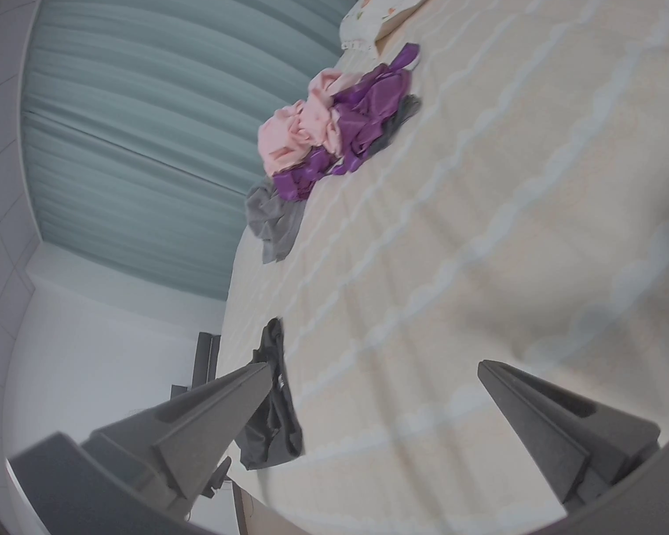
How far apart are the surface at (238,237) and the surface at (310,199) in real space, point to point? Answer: 180.4 cm
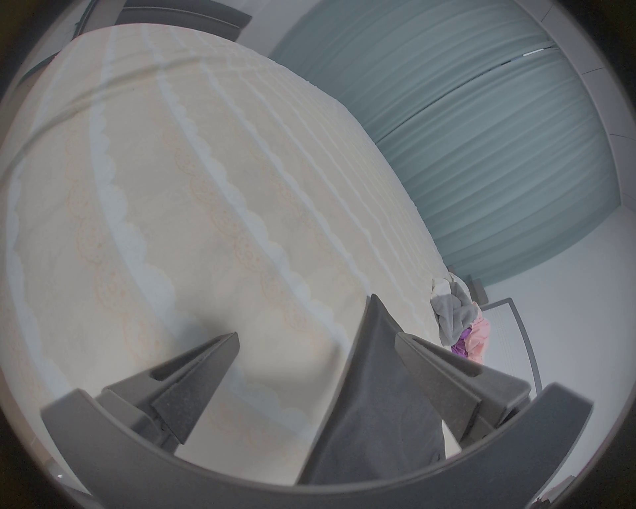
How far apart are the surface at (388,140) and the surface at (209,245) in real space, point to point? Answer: 157.4 cm
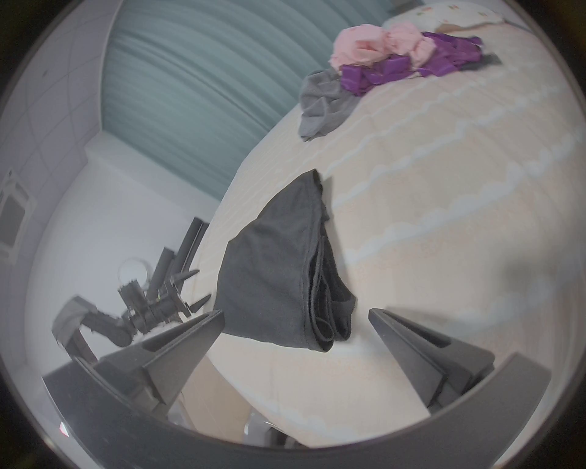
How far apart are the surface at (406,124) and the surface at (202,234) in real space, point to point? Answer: 268.7 cm
